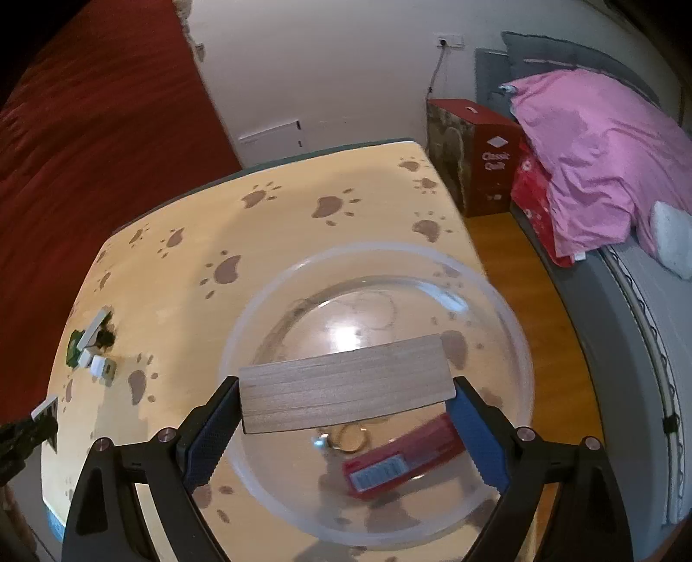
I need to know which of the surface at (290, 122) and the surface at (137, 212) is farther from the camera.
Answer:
surface at (290, 122)
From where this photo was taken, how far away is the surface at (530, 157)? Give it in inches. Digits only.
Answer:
35.4
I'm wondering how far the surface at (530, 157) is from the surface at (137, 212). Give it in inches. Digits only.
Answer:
63.7
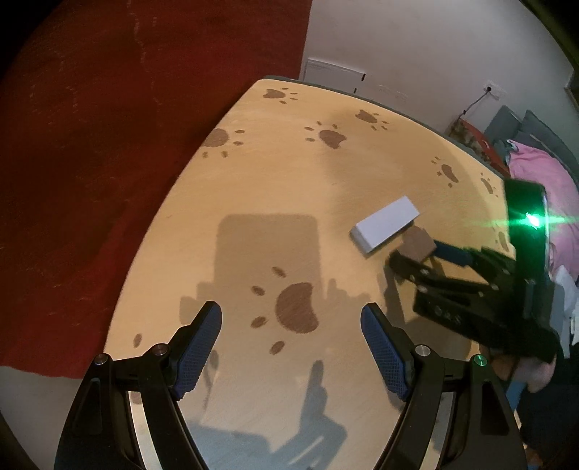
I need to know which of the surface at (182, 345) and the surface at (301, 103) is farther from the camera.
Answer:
surface at (301, 103)
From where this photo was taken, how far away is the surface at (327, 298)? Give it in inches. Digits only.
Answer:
7.5
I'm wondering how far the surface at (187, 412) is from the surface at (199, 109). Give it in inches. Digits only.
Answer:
12.9
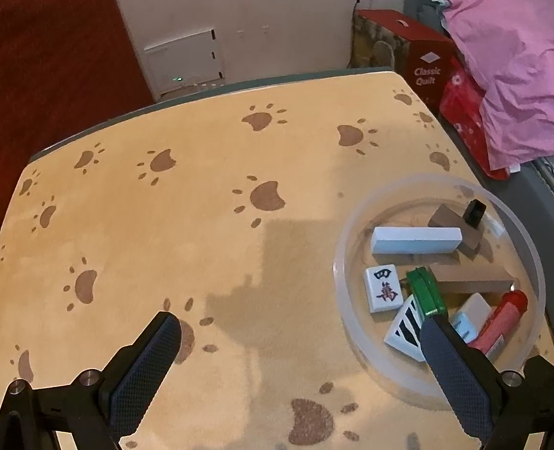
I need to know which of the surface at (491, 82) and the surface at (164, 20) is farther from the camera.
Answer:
surface at (164, 20)
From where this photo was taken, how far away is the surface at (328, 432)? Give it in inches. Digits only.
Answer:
8.0
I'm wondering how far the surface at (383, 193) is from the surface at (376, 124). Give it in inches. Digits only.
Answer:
5.8
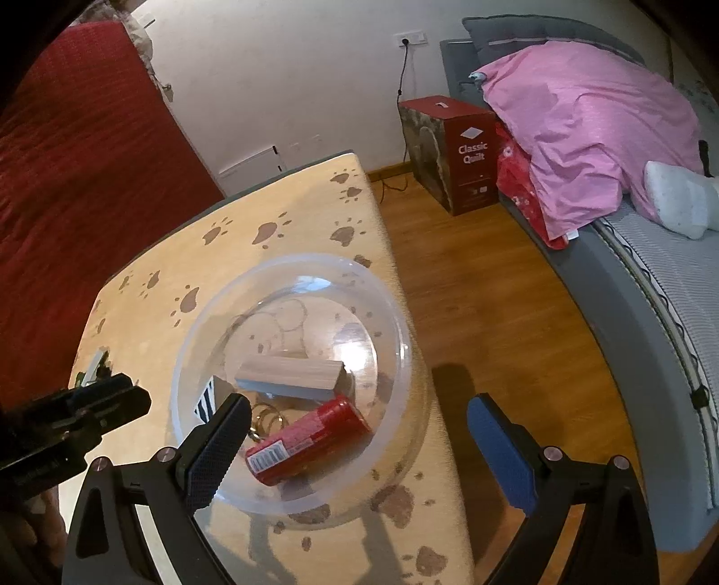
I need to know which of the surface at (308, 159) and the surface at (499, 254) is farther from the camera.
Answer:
surface at (308, 159)
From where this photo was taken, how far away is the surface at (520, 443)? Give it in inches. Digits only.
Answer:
2.8
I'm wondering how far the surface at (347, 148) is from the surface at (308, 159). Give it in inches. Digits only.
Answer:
9.7
